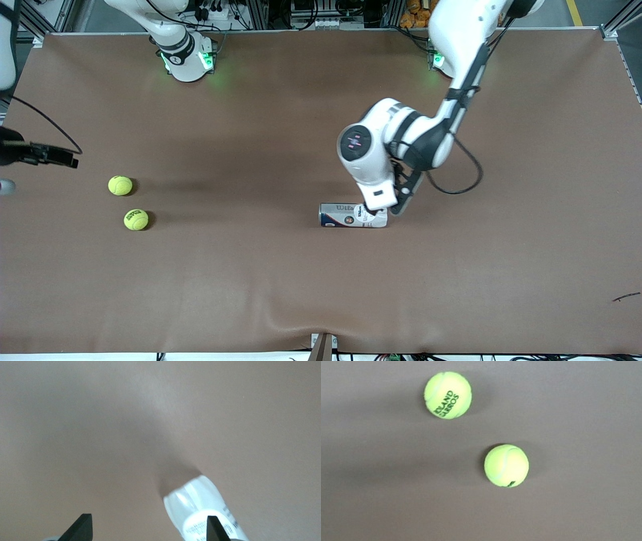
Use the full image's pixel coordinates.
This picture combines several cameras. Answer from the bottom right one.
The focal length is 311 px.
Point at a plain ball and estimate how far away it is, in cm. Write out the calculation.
Location: (506, 464)
Endpoints: (483, 465), (529, 465)
Size in pixels = 529 − 483 = 46 px
Actual size ≈ 6.9 cm
Depth = focal length × actual size / size in pixels = 311 × 6.9 / 46 = 46.6 cm
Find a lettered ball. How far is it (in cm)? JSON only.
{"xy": [447, 394], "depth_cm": 42.8}
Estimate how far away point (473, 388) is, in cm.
48.5
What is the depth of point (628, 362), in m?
0.473
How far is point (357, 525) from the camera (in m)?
0.550
